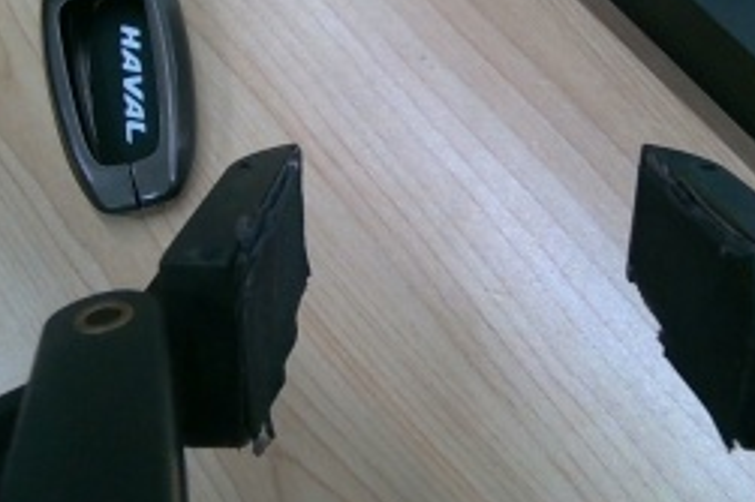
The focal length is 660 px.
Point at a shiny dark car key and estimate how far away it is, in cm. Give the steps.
Location: (115, 49)
Opposite edges: (44, 32), (177, 11)
Size in pixels = sqrt((177 - 44)**2 + (32 - 11)**2) = 135 px
Real size ~ 3.8 cm
Depth = focal length * real size / size in pixels = 660 * 3.8 / 135 = 18.6 cm
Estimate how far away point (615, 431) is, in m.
0.176
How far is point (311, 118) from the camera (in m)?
0.202
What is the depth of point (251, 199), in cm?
8.1
